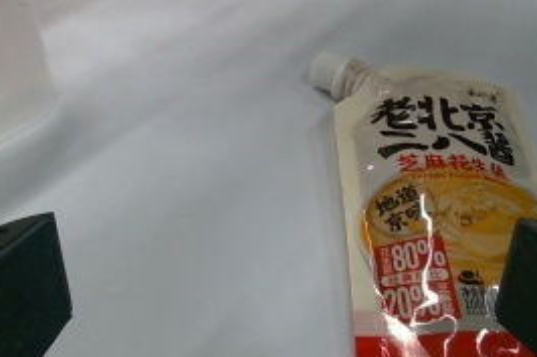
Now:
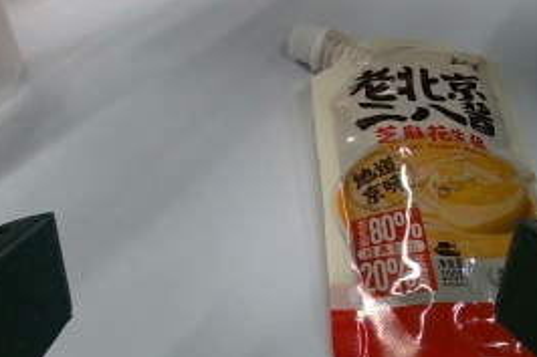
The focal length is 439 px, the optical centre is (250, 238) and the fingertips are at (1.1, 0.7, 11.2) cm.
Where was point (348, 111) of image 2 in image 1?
[370, 139]
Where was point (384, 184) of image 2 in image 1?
[407, 212]
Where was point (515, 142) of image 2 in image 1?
[535, 171]
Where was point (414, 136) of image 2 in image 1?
[436, 164]
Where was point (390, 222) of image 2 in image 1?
[413, 250]
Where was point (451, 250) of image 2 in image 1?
[474, 279]
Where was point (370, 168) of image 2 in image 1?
[392, 196]
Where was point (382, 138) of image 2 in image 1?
[404, 166]
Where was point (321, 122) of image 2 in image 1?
[344, 149]
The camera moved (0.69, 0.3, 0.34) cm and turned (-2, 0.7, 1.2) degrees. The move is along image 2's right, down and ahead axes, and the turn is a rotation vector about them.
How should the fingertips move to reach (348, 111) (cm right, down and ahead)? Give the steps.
In image 1: (370, 139)
Lens distortion: small
With the camera's turn undone = (370, 139) rotated by (2, -0.7, -1.2) degrees = (363, 121)
Shift in x = 363 - 348 = 15 px
Pixels from centre = 363 - 250 = 113 px
Depth = (focal length * move right - pixels from centre * move ahead) / shift = (439 * 0.69 - 113 * 0.34) / 15 = (302.91 - 38.42) / 15 = 264.49 / 15 = 17.6 cm
Right of the camera = (x - centre x) * depth / focal length = (348 - 250) * 17.6 / 439 = 3.9 cm
Down from the camera = (y - centre y) * depth / focal length = (111 - 238) * 17.6 / 439 = -5.1 cm
From the fingertips = (right, down, depth) - fingertips = (3.9, -5.1, 17.6) - (1.1, 0.7, 11.2) = (2.8, -5.8, 6.4) cm
Would closing now pinch that exact spot? no
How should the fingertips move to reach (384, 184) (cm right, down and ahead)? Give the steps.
In image 1: (407, 212)
Lens distortion: small
With the camera's turn undone = (407, 212) rotated by (2, -0.7, -1.2) degrees = (401, 194)
Shift in x = 401 - 384 = 17 px
Pixels from centre = 401 - 250 = 151 px
Depth = (focal length * move right - pixels from centre * move ahead) / shift = (439 * 0.69 - 151 * 0.34) / 17 = (302.91 - 51.34) / 17 = 251.57 / 17 = 14.8 cm
Right of the camera = (x - centre x) * depth / focal length = (384 - 250) * 14.8 / 439 = 4.5 cm
Down from the camera = (y - centre y) * depth / focal length = (184 - 238) * 14.8 / 439 = -1.8 cm
From the fingertips = (right, down, depth) - fingertips = (4.5, -1.8, 14.8) - (1.1, 0.7, 11.2) = (3.4, -2.5, 3.6) cm
Would closing now pinch that exact spot? no
